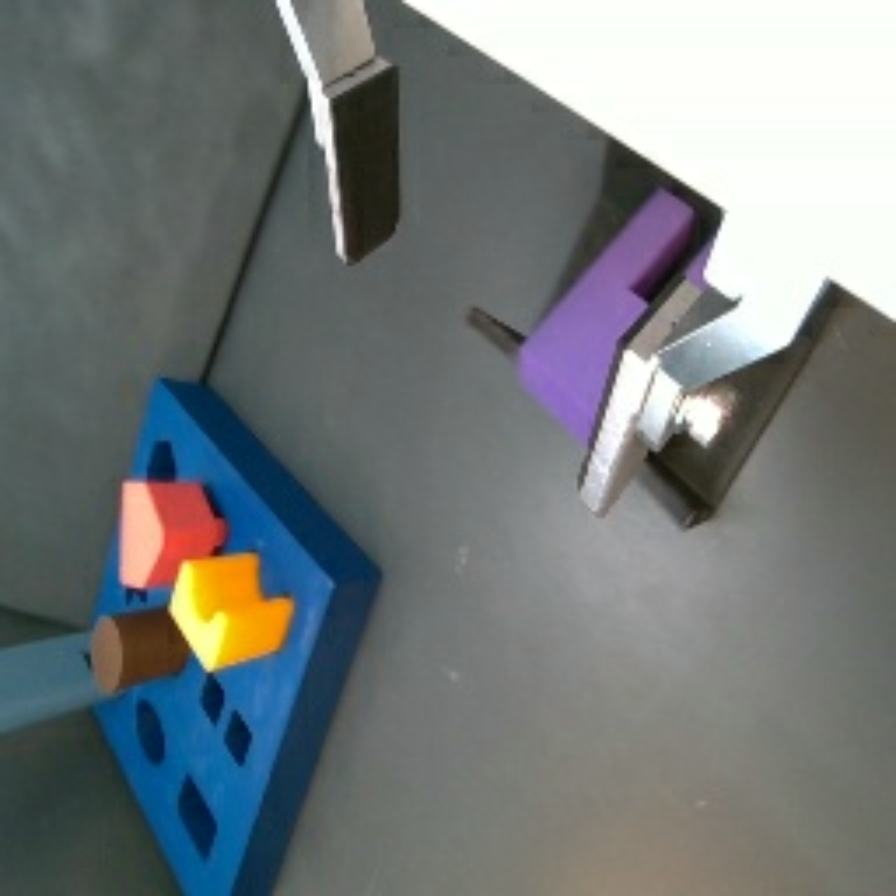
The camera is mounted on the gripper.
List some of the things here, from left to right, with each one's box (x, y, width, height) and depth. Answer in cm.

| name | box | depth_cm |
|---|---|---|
| brown cylinder | [91, 609, 98, 84] | 37.3 |
| blue shape sorting board | [94, 382, 284, 514] | 38.4 |
| red block | [119, 480, 109, 108] | 34.8 |
| yellow block | [168, 553, 126, 119] | 34.1 |
| purple block | [518, 189, 178, 255] | 23.1 |

